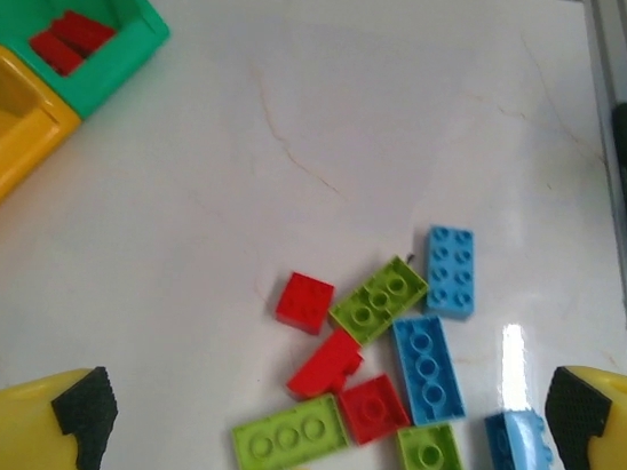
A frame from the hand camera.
Operator: Would it be wrong to deny that the light blue brick @ (x=431, y=387) is to the left of the long lime green brick @ (x=294, y=436), from the camera's perspective?
Robot: No.
Operator: Which direction in the camera image, left or right, would you advise sending the gripper so it ends up farther from the light blue brick @ (x=431, y=387)?
Robot: Left.
Operator: Suppose the small lime green brick @ (x=431, y=464) was accidentally set down in the long lime green brick @ (x=294, y=436)'s spot. To return it, should it go right or left in this view?
Robot: Right.
Operator: Of the two sideways gaps around the small lime green brick @ (x=431, y=464), is the gap to the left border the smaller one?
Robot: No.
Operator: In standard image coordinates, where y grows downward, which of the small lime green brick @ (x=431, y=464) or the light blue brick @ (x=431, y=387) has the larger y value?
Robot: The small lime green brick.
